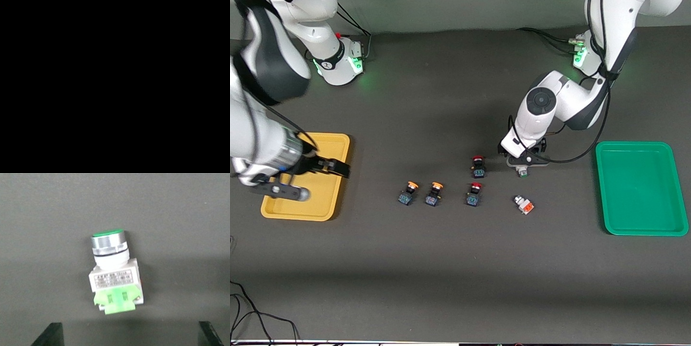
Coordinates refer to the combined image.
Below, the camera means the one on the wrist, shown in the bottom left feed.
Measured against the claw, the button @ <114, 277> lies left.
